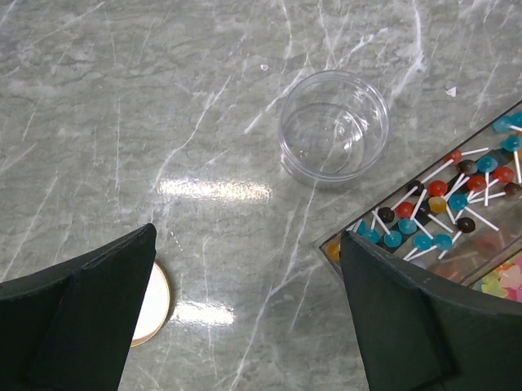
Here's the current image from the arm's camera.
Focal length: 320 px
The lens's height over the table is 292mm.
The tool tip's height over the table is 142mm.
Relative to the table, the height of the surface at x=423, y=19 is 0mm.
